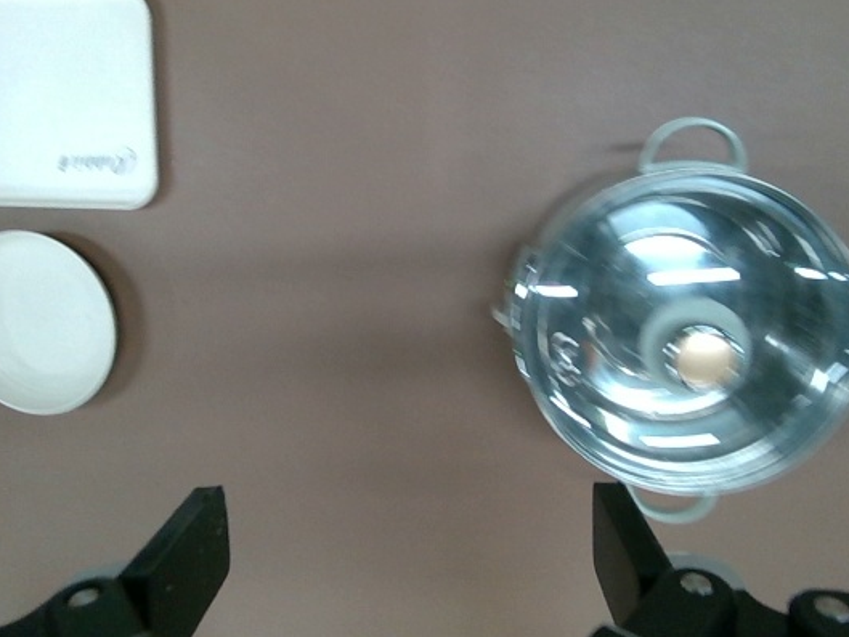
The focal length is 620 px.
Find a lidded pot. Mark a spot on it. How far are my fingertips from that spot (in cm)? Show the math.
Where the fingertips would meet: at (410, 495), depth ~ 16.4 cm
Lidded pot: at (687, 352), depth ~ 42.3 cm
Forward = object depth - fingertip depth = 42.3 - 16.4 = 25.9 cm
Right of the fingertips ~ 17.2 cm
Down from the fingertips ~ -0.3 cm
Distance = sqrt(forward**2 + right**2 + down**2) = sqrt(25.9**2 + 17.2**2 + (-0.3)**2) = 31.1 cm
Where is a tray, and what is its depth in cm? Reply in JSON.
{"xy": [40, 97], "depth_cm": 62.9}
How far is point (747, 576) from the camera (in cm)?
60.1
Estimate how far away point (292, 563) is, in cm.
67.5
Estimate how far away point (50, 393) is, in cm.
67.8
